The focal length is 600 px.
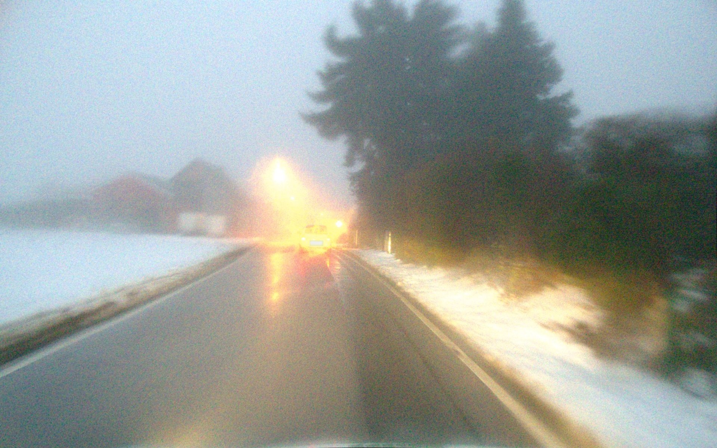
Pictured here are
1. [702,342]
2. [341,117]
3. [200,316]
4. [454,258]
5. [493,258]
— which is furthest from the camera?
[341,117]

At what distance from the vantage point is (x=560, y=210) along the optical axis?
8190 millimetres

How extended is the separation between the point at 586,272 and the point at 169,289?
911 cm

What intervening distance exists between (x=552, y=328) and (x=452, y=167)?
5678 millimetres

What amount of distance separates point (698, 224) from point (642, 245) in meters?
1.05

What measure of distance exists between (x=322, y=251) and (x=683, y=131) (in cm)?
2189

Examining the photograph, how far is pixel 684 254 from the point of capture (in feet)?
30.2

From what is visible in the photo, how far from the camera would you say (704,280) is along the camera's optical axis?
742 cm

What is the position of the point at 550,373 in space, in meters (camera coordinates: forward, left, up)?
(6.35, -1.95, -1.54)

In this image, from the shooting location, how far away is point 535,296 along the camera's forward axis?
10.5m

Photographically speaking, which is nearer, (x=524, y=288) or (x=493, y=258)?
(x=524, y=288)

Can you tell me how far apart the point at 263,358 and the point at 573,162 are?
19.4ft

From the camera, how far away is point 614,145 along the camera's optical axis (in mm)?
9453

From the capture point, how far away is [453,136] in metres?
27.6

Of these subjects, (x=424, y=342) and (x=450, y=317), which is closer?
(x=424, y=342)

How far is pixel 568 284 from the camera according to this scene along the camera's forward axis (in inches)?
397

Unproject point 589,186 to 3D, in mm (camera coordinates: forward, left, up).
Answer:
(8085, -3012, 427)

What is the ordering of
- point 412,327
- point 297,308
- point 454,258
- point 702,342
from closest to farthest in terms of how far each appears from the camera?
point 702,342 → point 412,327 → point 297,308 → point 454,258

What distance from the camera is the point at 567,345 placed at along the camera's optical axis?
7.97 meters

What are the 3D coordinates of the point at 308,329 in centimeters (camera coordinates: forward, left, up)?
(857, 80, -148)

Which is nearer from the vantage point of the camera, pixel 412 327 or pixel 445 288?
pixel 412 327

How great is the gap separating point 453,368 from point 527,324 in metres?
2.81

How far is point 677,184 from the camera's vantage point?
9439 mm
